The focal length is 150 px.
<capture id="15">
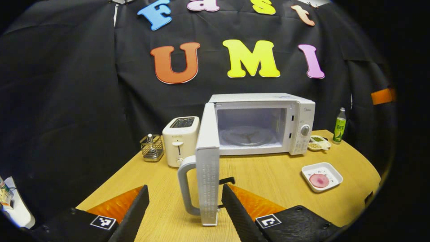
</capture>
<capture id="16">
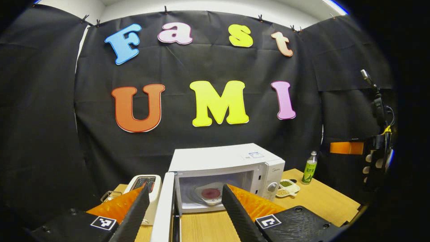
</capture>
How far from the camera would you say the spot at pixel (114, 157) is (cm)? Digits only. 60.3
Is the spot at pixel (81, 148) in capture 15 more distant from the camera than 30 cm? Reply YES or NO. YES
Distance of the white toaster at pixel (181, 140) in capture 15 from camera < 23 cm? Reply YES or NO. NO
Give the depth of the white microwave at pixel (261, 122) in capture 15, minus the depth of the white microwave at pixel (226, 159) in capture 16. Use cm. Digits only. 19.4
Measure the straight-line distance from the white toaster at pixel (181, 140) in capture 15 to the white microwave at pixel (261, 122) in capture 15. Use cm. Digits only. 40.5
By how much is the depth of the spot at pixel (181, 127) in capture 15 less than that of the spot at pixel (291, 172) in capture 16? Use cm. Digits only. 25.9
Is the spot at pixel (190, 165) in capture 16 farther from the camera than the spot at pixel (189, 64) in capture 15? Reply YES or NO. NO
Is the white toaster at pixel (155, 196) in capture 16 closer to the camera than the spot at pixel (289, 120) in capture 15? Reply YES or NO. YES
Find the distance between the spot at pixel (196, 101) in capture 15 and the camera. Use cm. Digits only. 79.7
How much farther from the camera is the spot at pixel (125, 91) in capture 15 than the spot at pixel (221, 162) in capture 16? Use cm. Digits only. 29.6
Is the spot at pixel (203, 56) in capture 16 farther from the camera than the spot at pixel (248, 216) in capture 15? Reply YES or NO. YES
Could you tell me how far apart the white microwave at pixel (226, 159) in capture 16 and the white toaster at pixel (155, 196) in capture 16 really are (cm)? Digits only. 26.8
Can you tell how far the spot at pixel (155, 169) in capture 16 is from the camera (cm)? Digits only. 66.9
